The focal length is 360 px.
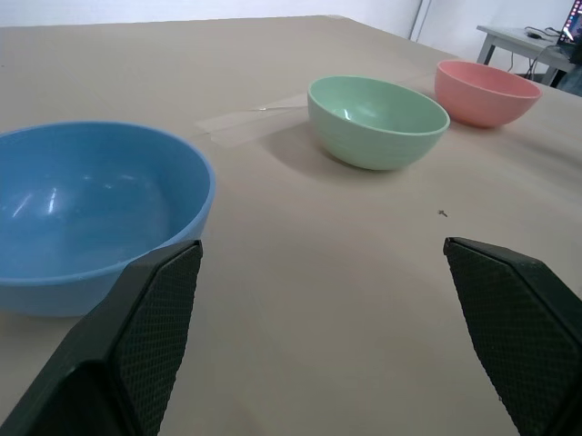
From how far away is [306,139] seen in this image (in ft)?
1.201

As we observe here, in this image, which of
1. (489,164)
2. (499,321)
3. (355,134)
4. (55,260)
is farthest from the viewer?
(489,164)

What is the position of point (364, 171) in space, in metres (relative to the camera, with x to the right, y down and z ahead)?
(0.067, -0.045, 0.331)

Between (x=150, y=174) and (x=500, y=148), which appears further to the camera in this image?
(x=500, y=148)

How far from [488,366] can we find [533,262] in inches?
1.04

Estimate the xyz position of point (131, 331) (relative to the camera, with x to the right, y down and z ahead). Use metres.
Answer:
(-0.027, 0.019, 0.061)

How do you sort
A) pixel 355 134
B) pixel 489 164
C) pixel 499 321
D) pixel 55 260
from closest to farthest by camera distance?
pixel 499 321 < pixel 55 260 < pixel 355 134 < pixel 489 164

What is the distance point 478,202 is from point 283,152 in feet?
0.604

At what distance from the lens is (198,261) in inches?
3.86

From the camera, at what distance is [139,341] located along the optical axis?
6.3cm

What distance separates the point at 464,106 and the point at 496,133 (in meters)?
0.059

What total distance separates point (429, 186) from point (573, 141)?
0.296m

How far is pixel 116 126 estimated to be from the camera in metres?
0.227

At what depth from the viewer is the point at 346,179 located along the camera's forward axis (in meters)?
0.318

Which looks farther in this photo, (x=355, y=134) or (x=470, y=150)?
(x=470, y=150)

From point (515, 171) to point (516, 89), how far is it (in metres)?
0.174

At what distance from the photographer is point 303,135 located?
0.371 metres

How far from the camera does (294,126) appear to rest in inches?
15.14

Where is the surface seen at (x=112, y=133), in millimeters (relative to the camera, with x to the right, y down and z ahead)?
(-115, -56, 228)

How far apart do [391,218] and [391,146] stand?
0.060m

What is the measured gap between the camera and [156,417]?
2.71 inches

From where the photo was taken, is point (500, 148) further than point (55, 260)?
Yes

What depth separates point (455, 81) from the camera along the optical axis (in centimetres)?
42.9
